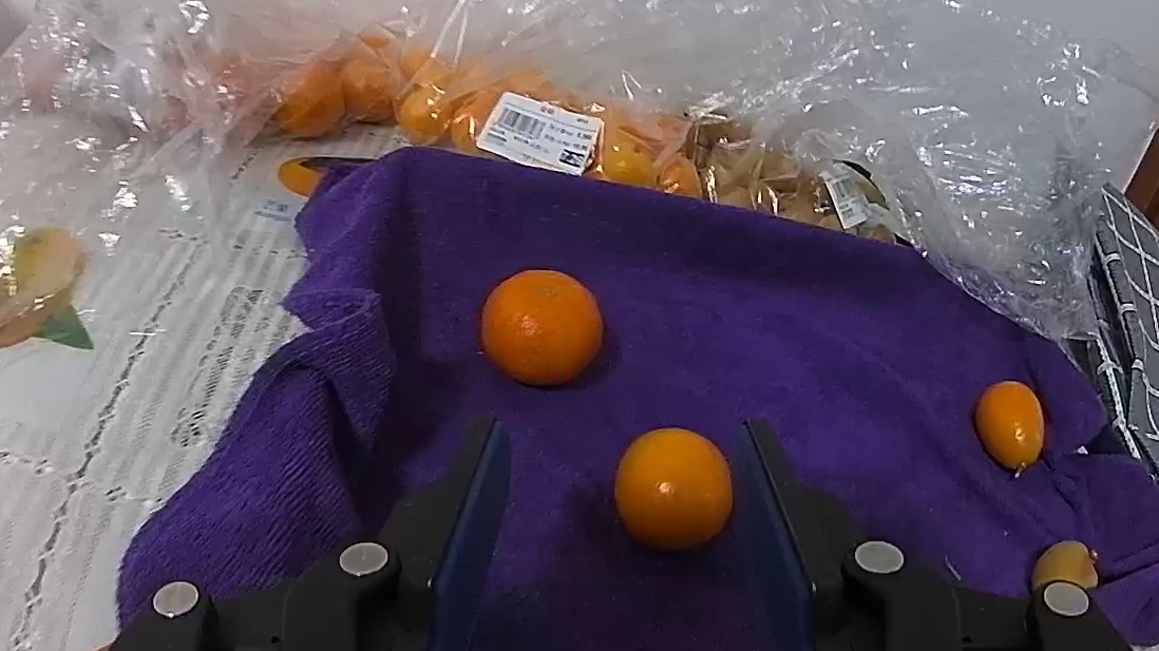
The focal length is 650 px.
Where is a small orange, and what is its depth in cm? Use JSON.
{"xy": [538, 325], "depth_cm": 20.3}
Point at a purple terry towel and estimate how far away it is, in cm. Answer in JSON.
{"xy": [604, 644], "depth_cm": 14.6}
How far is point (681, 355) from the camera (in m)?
0.250
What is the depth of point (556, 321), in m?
0.205
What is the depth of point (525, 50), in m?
0.342
